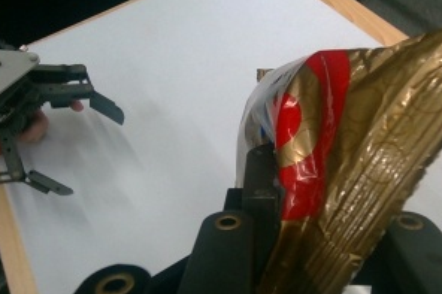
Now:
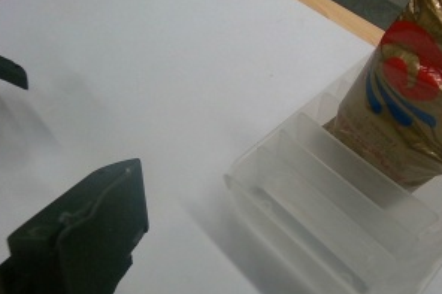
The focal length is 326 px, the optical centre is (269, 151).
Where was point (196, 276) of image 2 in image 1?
hidden
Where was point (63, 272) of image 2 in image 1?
on the gripper
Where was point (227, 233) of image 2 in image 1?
hidden
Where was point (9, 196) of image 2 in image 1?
[103, 204]
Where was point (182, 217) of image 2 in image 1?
hidden
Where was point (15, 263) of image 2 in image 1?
on the gripper
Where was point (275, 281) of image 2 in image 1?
out of view
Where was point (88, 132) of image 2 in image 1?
[164, 152]
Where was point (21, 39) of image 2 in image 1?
[111, 63]
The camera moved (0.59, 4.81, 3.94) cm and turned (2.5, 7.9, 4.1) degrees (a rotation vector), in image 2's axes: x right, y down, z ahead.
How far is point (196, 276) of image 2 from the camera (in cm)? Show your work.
Same point in image 1: hidden, so can't triangulate
Estimated depth ≈ 25.5 cm
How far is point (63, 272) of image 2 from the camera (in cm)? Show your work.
Same point in image 1: it moves with the camera, so can't triangulate
Estimated depth ≈ 5.7 cm
